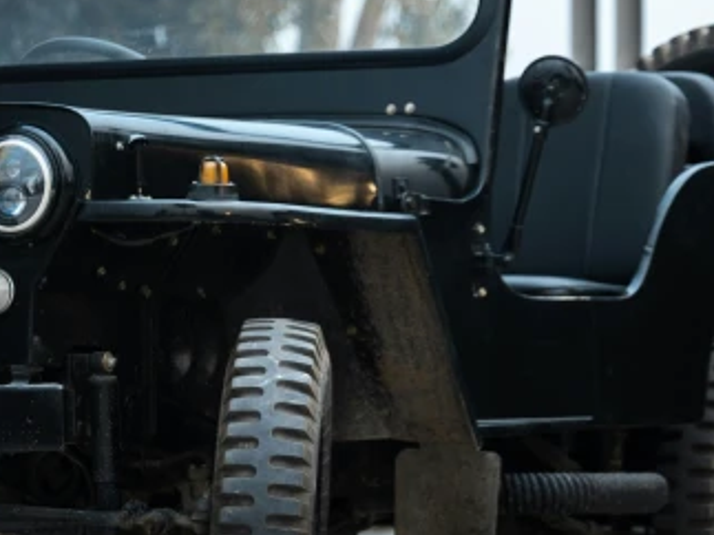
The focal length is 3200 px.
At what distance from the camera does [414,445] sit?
7.42 meters

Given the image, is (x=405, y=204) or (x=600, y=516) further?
(x=600, y=516)

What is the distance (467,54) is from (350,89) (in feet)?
0.98

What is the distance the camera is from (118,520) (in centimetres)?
634

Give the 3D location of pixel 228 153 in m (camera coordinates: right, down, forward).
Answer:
(-0.27, -0.24, 6.64)

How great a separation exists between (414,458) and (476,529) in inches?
8.5

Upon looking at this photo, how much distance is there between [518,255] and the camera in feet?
28.0

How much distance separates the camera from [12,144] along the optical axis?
624 cm

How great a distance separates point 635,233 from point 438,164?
1.29 m

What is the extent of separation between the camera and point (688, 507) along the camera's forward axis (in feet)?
26.7

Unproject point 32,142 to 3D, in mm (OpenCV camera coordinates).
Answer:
(-633, -243, 6227)

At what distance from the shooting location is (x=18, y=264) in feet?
20.5

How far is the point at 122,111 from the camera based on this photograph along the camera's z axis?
7229 millimetres

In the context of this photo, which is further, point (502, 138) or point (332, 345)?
point (502, 138)

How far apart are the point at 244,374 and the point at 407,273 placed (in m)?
0.74

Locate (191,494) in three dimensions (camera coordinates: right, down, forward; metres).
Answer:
(-0.35, 0.47, 6.68)

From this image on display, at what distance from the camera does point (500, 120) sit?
7921 mm

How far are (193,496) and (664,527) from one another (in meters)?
1.86

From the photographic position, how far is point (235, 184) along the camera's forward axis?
21.5 ft

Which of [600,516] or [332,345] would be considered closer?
[332,345]

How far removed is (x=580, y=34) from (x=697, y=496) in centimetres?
1197
